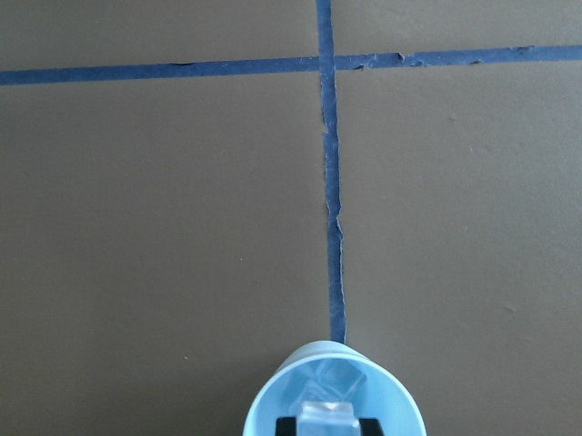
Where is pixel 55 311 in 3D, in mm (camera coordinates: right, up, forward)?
(-150, -60, 266)

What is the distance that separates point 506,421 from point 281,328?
0.15m

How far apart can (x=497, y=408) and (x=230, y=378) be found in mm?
165

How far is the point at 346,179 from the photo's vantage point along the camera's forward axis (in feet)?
0.89

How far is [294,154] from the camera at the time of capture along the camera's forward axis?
27.3cm

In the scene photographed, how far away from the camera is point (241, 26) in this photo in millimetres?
282

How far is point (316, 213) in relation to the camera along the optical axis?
0.27 meters

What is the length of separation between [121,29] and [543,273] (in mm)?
318

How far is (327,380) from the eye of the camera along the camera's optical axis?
251 mm

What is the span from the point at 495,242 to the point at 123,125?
0.826 feet

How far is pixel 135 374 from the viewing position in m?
0.26

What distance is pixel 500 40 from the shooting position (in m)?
0.28

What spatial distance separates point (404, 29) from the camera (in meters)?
0.28

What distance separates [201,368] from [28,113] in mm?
202

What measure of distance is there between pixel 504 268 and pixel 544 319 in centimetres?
3.9

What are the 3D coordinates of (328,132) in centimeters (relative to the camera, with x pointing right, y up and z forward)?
(2.4, 5.5, 27.4)

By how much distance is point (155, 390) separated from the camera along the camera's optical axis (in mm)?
261

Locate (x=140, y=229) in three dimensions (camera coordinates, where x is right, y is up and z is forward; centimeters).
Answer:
(-9.7, -0.8, 27.0)
